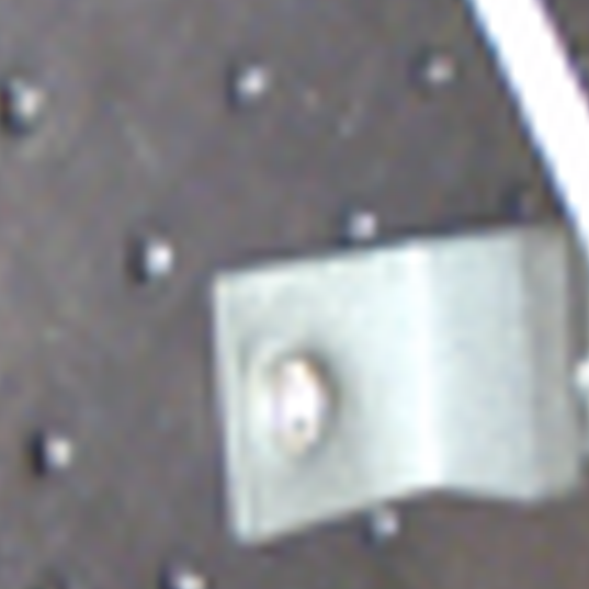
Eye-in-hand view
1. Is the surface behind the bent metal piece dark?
Yes, the surface behind it is dark.
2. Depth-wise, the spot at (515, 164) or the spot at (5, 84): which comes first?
the spot at (5, 84)
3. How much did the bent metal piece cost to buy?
The photo doesn't show what the bent metal piece cost, so I can't tell.
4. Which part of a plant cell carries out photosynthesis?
Photosynthesis takes place in the chloroplasts.
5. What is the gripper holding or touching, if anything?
No gripper is clearly visible in the photo, so nothing can be seen being held or touched by one.
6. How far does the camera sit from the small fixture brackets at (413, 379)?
about 184 millimetres
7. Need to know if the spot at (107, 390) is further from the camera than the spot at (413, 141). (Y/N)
N
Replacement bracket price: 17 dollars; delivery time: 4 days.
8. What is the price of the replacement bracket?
The replacement bracket costs 17 dollars.
